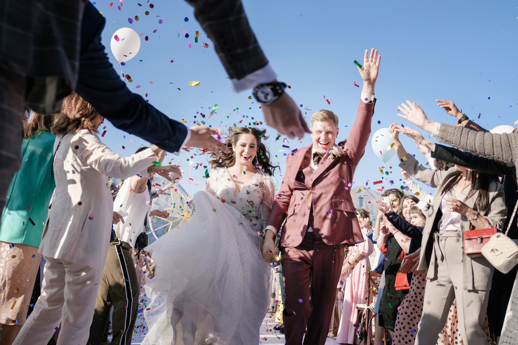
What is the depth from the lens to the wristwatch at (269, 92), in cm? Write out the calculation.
Opposite edges: (253, 91), (286, 86)
Real size across the line of sight ≈ 7.8 cm
Size in pixels = sqrt((286 - 253)^2 + (91 - 86)^2) = 33 px
Focal length ≈ 560 px
Distance = focal length * real size / size in pixels = 560 * 7.8 / 33 = 132.4 cm
